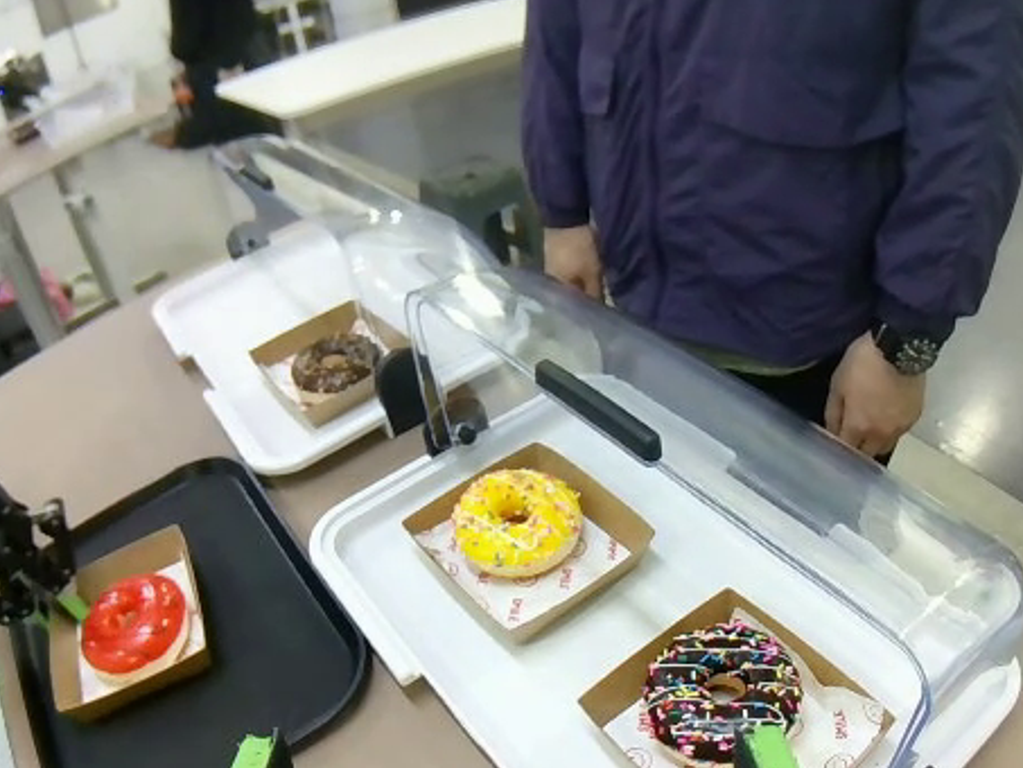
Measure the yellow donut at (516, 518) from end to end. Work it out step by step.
True span ≈ 9.1 cm
Endpoints: (455, 524), (581, 524)
Apparent span = 581 − 455 = 126 px
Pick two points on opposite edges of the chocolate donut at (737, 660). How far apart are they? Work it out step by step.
True span ≈ 9.0 cm
Endpoints: (653, 727), (786, 655)
Apparent span = √((786 − 653)² + (727 − 655)²) = 151 px
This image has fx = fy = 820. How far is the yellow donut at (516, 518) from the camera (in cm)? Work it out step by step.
Distance from the camera = focal length × true span ÷ apparent span = 820 × 9.1 ÷ 126 = 59.2 cm
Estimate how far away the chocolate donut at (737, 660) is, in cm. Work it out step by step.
Distance from the camera = focal length × true span ÷ apparent span = 820 × 9.0 ÷ 151 = 48.9 cm
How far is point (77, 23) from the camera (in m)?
2.938
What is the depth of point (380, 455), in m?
0.714
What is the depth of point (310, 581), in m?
0.609
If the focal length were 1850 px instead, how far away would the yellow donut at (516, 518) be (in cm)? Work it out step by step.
Distance from the camera = focal length × true span ÷ apparent span = 1850 × 9.1 ÷ 126 = 133.6 cm
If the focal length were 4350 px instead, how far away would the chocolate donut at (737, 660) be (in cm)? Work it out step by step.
Distance from the camera = focal length × true span ÷ apparent span = 4350 × 9.0 ÷ 151 = 259.3 cm
